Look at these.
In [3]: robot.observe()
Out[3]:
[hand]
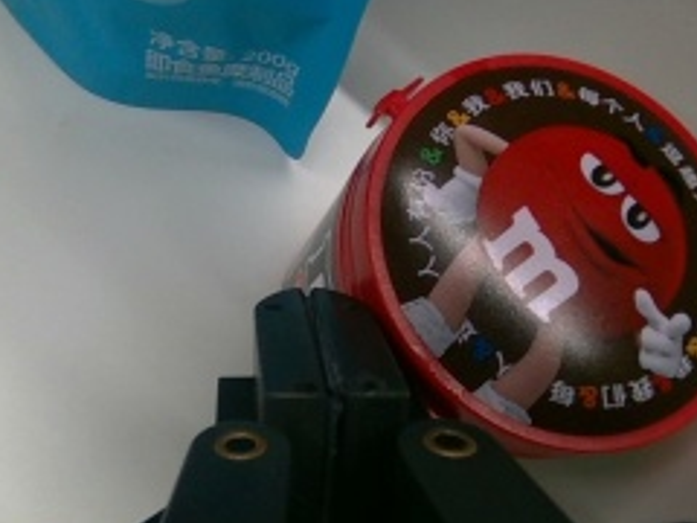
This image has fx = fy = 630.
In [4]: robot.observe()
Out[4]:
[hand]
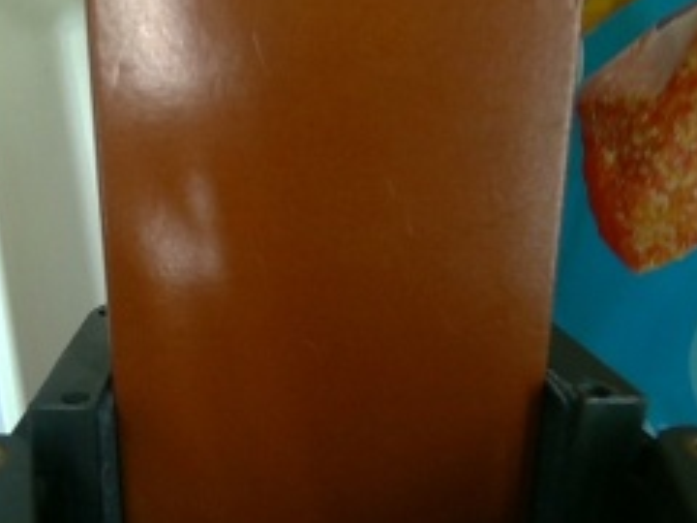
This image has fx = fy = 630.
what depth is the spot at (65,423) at The spot at (65,423) sits about 6.4 centimeters away.
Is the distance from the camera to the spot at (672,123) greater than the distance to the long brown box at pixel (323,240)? yes
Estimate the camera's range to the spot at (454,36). I'd estimate 6.9 centimeters.
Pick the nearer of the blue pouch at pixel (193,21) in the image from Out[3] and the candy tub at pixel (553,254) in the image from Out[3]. Looks like the candy tub.
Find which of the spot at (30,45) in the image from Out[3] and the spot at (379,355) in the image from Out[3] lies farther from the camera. It's the spot at (30,45) in the image from Out[3].
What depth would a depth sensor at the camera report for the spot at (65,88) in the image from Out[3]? Estimated at 16.5 centimeters.
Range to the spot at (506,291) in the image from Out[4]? The spot at (506,291) in the image from Out[4] sits about 7.4 centimeters away.
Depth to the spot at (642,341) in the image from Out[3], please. Looks like 9.2 centimeters.
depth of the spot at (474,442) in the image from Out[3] I'd estimate 7.2 centimeters.
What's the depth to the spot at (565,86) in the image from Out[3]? The camera is 10.0 centimeters from the spot at (565,86) in the image from Out[3].
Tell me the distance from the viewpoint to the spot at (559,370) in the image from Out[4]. 7.9 centimeters, roughly.
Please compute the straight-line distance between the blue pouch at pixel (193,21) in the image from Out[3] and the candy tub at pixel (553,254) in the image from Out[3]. ~8.8 centimeters
